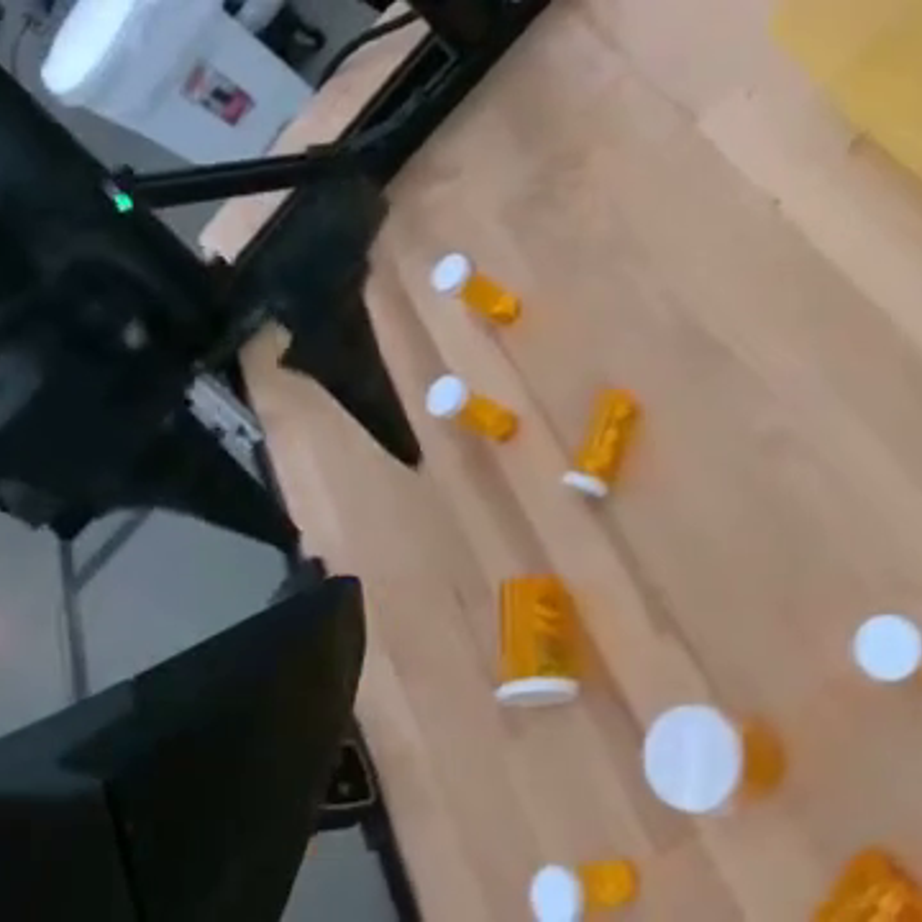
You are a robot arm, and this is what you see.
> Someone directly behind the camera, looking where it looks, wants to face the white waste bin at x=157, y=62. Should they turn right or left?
Left.
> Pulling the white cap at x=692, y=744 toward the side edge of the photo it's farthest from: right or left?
Left.
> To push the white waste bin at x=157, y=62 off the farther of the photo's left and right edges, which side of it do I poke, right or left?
Left.
